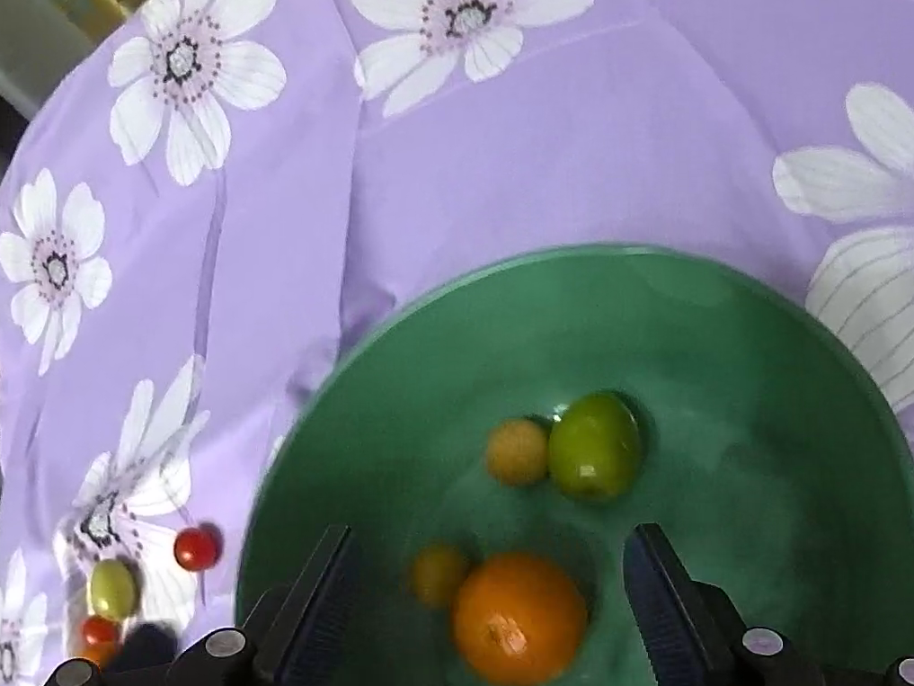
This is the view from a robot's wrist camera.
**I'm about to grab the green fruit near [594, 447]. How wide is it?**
about 0.033 meters

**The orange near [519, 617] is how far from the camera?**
about 0.160 meters

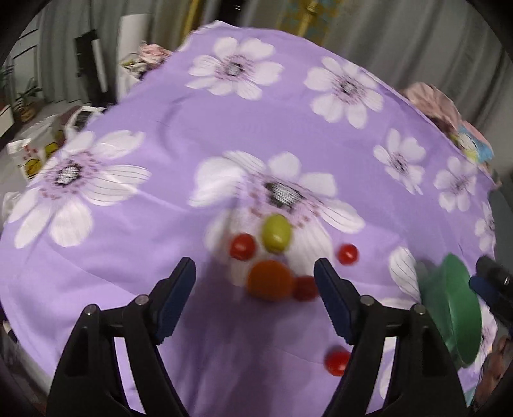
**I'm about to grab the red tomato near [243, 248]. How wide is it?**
about 0.024 meters

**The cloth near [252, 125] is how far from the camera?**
about 0.366 meters

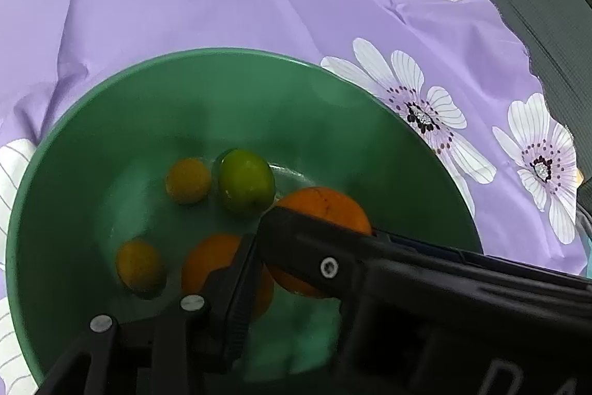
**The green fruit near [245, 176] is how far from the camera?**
about 0.169 meters

